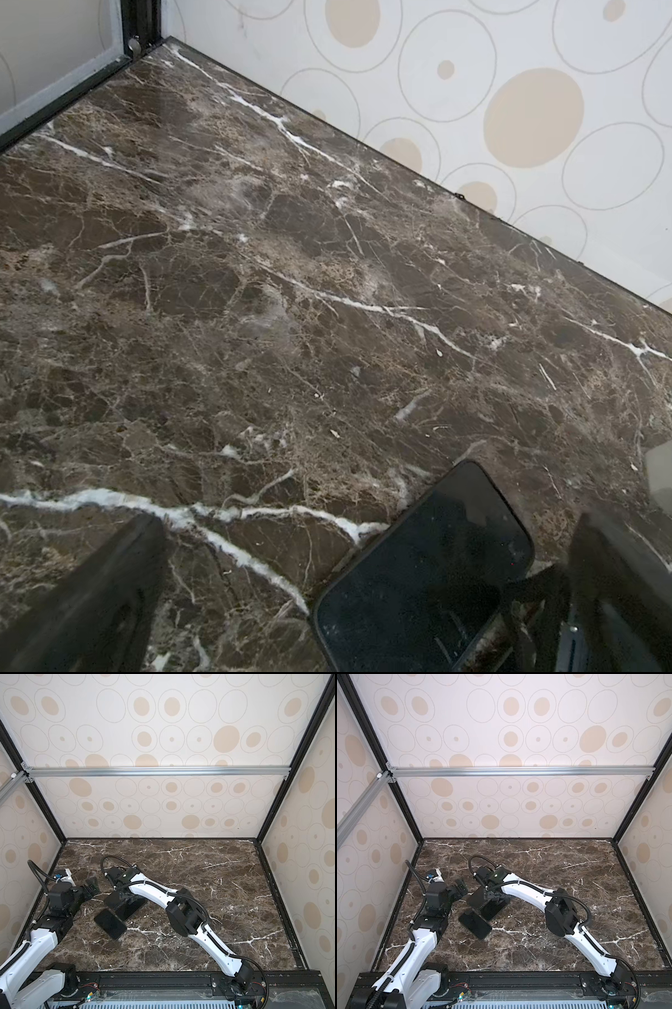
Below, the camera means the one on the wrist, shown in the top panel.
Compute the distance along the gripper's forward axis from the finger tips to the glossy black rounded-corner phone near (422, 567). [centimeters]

9.1

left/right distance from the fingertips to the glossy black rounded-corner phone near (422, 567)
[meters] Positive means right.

+0.037

